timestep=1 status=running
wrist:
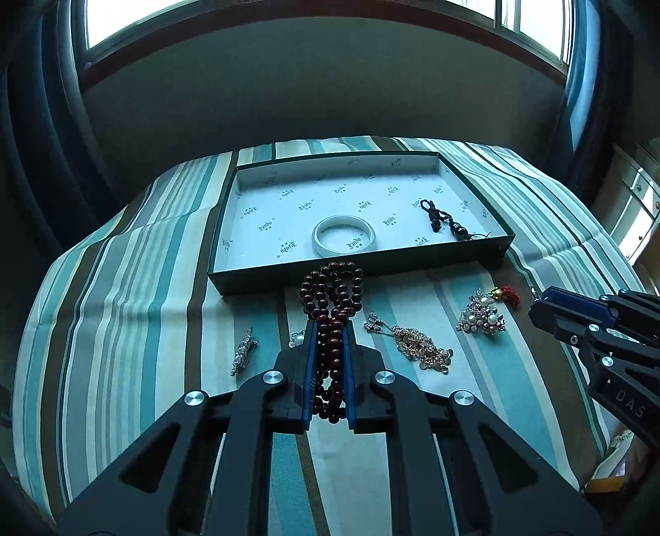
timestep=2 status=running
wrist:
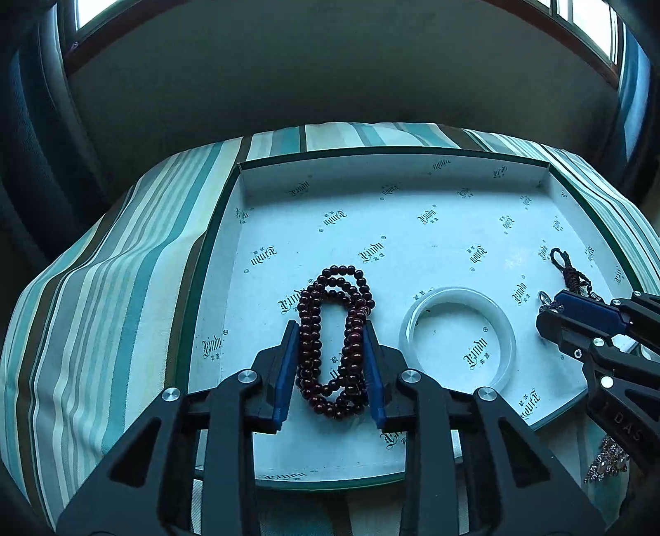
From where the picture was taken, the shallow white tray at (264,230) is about 18.8 cm away.
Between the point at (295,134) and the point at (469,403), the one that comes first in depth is the point at (469,403).
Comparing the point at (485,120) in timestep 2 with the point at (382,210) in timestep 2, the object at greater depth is the point at (485,120) in timestep 2.
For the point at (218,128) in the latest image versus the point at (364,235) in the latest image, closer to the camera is the point at (364,235) in the latest image.
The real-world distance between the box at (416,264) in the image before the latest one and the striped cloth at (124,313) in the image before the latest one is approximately 33.1 cm.
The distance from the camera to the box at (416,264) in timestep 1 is 24.8 cm.
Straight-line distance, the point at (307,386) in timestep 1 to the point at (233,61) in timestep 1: 79.8 cm.
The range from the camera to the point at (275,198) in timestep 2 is 21.2 cm.
